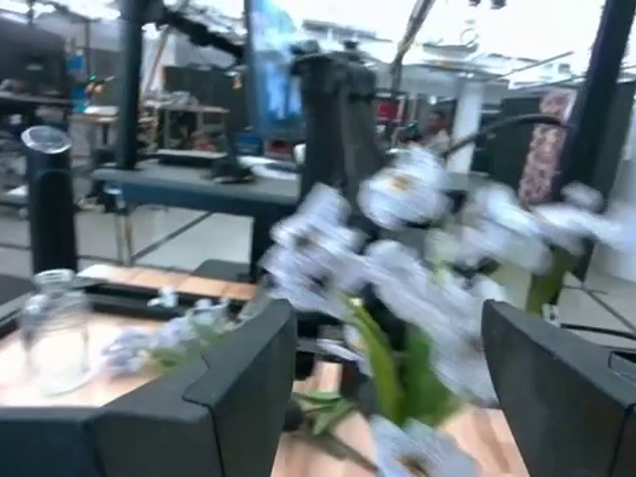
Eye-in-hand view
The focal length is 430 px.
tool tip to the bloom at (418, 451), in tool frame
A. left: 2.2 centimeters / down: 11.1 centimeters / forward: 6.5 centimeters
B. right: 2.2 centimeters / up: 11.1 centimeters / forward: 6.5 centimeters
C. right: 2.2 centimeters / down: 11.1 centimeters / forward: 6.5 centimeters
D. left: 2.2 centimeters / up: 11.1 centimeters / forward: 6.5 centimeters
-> C.
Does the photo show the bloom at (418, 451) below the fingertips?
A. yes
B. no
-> A.
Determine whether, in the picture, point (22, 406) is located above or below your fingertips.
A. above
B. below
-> B.
